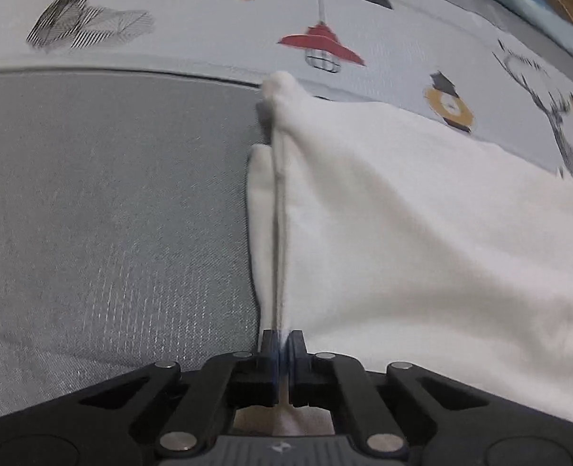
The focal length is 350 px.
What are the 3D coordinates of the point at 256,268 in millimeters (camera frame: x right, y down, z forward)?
(-16, 19, 187)

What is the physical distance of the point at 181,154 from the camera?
0.21 m

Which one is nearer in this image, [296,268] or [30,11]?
[296,268]

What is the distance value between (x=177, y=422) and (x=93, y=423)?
0.062 feet

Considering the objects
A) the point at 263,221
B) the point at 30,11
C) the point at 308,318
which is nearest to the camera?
the point at 308,318

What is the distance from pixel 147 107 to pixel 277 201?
0.386ft

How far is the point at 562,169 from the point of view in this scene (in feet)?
1.12

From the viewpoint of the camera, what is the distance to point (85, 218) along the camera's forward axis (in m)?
0.18

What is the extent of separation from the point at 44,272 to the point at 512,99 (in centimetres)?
50.5

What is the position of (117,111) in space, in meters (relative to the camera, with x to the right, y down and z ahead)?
(-0.114, -0.084, 0.210)

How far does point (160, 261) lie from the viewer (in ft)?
0.60

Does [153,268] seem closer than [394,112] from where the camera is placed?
Yes

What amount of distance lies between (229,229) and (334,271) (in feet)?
0.22

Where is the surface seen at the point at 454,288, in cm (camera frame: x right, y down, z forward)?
(9.6, 3.1, 18.4)

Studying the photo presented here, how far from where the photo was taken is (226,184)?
0.21 metres

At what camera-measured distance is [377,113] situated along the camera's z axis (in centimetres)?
22.9

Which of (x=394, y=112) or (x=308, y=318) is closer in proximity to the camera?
(x=308, y=318)

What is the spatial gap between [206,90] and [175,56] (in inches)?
1.80

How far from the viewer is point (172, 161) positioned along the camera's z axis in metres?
0.21

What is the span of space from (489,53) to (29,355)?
589 millimetres

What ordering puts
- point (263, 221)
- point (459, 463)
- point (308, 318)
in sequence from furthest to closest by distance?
point (263, 221)
point (308, 318)
point (459, 463)

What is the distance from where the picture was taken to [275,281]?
175 millimetres

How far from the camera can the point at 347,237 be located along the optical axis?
0.591 ft
